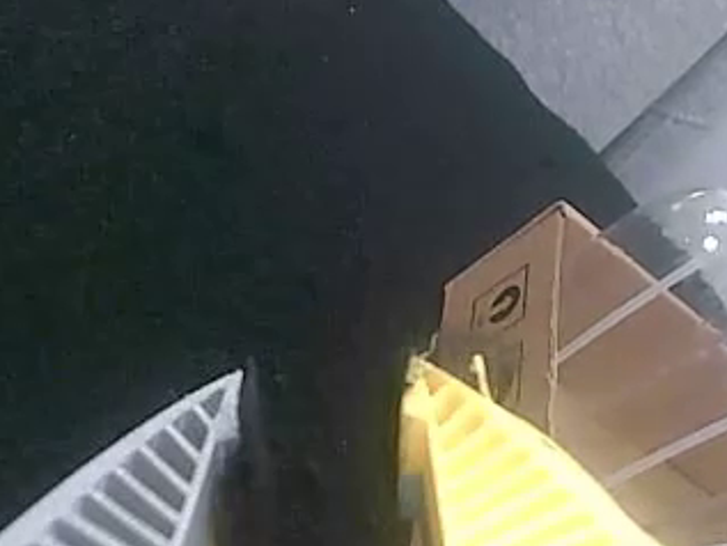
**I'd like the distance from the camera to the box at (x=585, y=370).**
12.9 in

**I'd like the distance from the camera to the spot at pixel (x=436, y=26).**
17.0 in

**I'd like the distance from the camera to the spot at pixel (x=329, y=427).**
10.9 in

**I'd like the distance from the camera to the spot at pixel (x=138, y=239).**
10.5 in

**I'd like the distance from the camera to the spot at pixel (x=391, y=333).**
12.4 in

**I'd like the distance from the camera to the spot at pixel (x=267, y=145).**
12.6 in

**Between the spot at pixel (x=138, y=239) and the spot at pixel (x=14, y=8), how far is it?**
2.8 in

